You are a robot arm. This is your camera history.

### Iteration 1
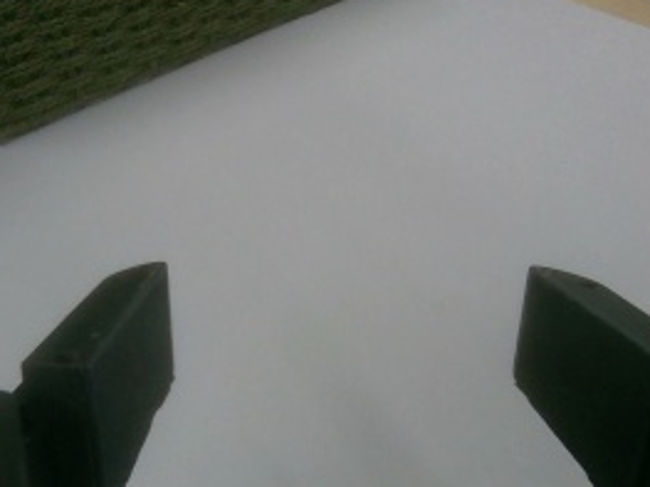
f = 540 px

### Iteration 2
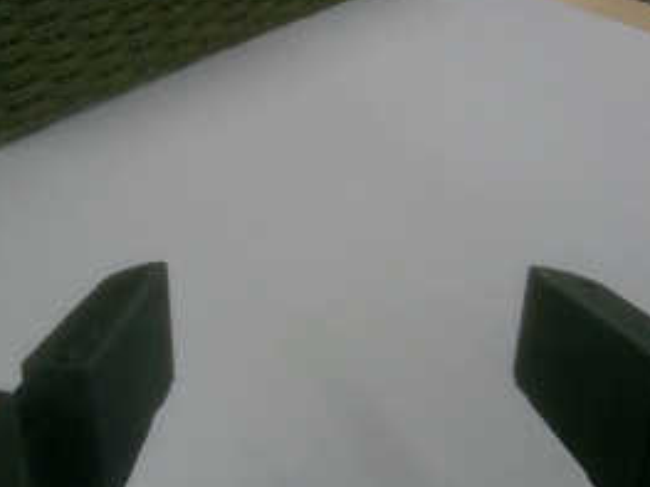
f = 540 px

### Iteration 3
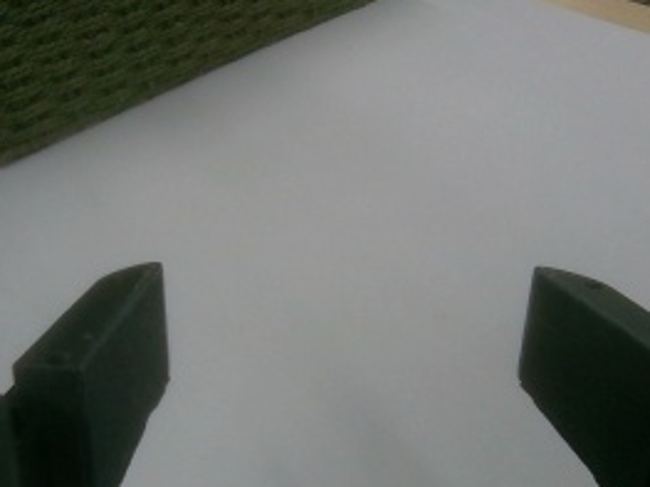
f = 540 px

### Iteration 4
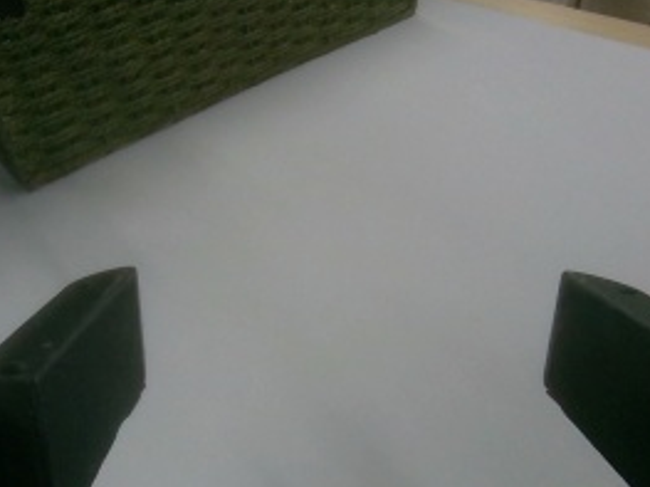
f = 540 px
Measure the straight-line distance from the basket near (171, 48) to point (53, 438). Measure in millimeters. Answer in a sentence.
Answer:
Going straight from the basket near (171, 48) to point (53, 438) covers 342 millimetres.
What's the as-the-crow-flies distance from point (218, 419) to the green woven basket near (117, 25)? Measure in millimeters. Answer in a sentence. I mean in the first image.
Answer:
Point (218, 419) and the green woven basket near (117, 25) sit about 259 millimetres from each other.
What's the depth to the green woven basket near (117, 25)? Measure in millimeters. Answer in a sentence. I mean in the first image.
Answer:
The scene depth at the green woven basket near (117, 25) is 335 millimetres.
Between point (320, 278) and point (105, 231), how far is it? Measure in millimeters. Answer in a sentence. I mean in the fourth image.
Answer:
As the crow flies, point (105, 231) to point (320, 278) is 131 millimetres.
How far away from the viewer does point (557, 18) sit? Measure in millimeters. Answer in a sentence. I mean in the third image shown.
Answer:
The camera sees point (557, 18) at a depth of 436 millimetres.
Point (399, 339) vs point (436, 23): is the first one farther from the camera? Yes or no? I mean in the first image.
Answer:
no
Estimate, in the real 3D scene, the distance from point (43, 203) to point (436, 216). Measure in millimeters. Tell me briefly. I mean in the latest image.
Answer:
Straight-line distance, point (43, 203) to point (436, 216): 237 millimetres.
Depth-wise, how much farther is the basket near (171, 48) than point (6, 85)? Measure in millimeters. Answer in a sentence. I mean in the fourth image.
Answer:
Along the viewing axis, the basket near (171, 48) lies beyond point (6, 85) by 61 millimetres.
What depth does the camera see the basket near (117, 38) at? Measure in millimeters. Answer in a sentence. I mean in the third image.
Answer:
The camera's distance to the basket near (117, 38) comes out to 336 millimetres.
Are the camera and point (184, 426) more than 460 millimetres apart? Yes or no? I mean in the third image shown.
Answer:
no
